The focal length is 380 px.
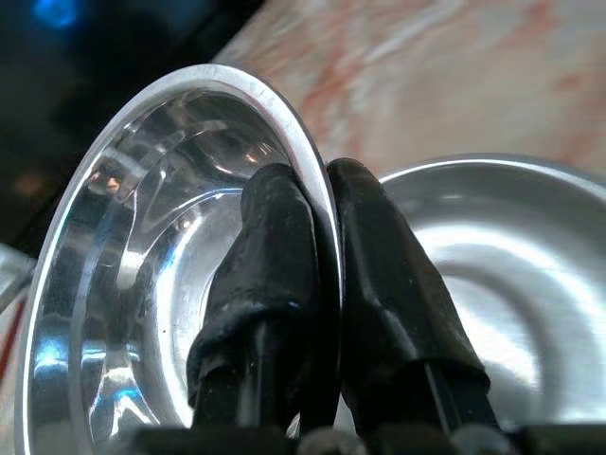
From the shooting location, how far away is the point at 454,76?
0.868 ft

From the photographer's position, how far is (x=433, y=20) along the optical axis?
326 mm

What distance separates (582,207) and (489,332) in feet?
0.188

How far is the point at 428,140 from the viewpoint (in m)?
0.244

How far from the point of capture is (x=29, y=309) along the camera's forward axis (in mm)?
156

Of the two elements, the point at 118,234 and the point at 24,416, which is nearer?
the point at 24,416

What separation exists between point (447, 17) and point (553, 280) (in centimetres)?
26.2

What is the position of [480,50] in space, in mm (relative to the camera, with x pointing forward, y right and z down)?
(263, 128, -118)

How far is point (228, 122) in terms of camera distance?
0.420 ft

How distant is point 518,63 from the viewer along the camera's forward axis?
0.232 meters

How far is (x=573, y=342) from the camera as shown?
12.8 cm

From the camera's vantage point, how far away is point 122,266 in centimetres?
16.9

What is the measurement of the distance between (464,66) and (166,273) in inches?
9.42

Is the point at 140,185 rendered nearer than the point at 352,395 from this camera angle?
No

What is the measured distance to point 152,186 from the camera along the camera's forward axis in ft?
0.530

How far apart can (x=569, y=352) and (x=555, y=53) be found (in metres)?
0.179

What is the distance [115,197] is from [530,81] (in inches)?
9.15

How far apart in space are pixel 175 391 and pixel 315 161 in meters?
0.120

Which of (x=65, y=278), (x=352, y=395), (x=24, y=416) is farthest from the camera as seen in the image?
(x=65, y=278)

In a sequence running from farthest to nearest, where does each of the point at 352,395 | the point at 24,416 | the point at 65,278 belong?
the point at 65,278 > the point at 24,416 > the point at 352,395

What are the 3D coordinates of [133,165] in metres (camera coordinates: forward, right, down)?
(0.158, -0.068, -0.023)

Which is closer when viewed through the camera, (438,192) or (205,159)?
(205,159)

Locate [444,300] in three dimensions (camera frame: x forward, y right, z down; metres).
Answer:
(0.061, 0.024, 0.013)
